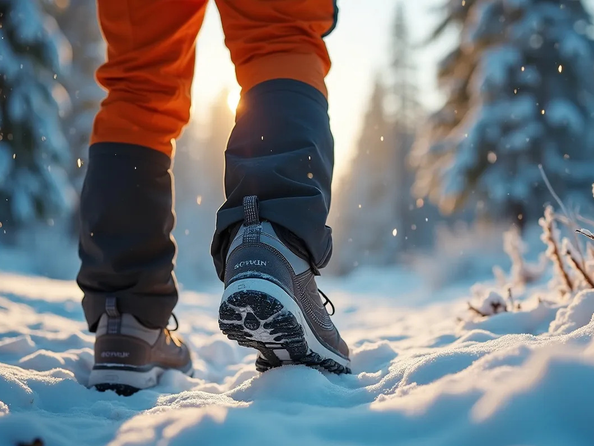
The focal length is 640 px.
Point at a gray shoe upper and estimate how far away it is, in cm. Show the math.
Position in the image: (281, 272)
Edges: (239, 230), (348, 358)
Size in pixels = sqrt((348 - 239)^2 + (358 - 230)^2) = 168 px
Actual size: about 21.0 cm
Depth = focal length * actual size / size in pixels = 640 * 21.0 / 168 = 80.0 cm
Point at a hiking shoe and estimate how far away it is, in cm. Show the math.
Position in the image: (276, 301)
Edges: (244, 199), (329, 371)
Size in pixels = sqrt((329 - 244)^2 + (371 - 199)^2) = 192 px
Actual size: about 23.6 cm
Depth = focal length * actual size / size in pixels = 640 * 23.6 / 192 = 78.7 cm
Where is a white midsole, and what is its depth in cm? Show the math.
Position in the image: (288, 306)
Edges: (236, 280), (349, 367)
Size in pixels = sqrt((349 - 236)^2 + (367 - 280)^2) = 143 px
Actual size: about 16.9 cm
Depth = focal length * actual size / size in pixels = 640 * 16.9 / 143 = 75.6 cm
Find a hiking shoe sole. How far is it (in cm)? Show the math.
Position in the image: (273, 327)
Edges: (224, 293), (342, 374)
Size in pixels = sqrt((342 - 224)^2 + (374 - 293)^2) = 143 px
Actual size: about 17.2 cm
Depth = focal length * actual size / size in pixels = 640 * 17.2 / 143 = 77.0 cm
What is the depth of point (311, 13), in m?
0.859
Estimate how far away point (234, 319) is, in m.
0.755
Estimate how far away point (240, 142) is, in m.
0.850
